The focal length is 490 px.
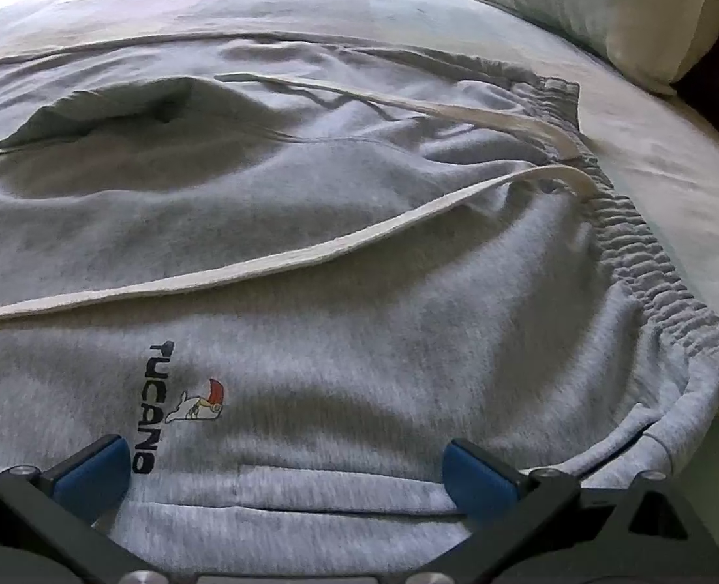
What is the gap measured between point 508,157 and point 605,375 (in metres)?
0.15

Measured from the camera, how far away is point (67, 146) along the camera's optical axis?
0.804 ft

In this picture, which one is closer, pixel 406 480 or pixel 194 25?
pixel 406 480

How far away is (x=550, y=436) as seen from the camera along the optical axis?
15.3 cm

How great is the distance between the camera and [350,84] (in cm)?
33.9

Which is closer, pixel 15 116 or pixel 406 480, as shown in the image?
pixel 406 480

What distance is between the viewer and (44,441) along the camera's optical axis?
4.94 inches

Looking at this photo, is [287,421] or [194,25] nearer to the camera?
[287,421]

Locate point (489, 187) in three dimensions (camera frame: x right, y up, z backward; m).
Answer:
(0.061, 0.049, -0.219)

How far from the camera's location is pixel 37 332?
0.15m

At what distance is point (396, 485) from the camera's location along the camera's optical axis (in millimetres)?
135

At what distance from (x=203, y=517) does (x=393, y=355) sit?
84 millimetres

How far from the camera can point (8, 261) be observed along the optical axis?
0.18 m

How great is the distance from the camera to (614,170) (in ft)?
1.03

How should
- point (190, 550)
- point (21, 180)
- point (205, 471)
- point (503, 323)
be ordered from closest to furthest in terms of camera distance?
point (190, 550)
point (205, 471)
point (503, 323)
point (21, 180)

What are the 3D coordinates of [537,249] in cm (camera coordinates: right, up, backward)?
(7.7, 1.9, -19.8)

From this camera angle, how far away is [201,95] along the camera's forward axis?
0.824 feet

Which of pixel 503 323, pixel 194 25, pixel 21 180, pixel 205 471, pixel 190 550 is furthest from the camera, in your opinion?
pixel 194 25

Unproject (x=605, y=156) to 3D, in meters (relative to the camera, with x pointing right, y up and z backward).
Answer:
(0.192, 0.107, -0.331)

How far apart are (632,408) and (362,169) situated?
16.4 cm

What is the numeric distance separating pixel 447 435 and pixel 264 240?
109mm

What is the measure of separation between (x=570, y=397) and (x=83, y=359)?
175mm

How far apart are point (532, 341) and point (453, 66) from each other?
301 millimetres
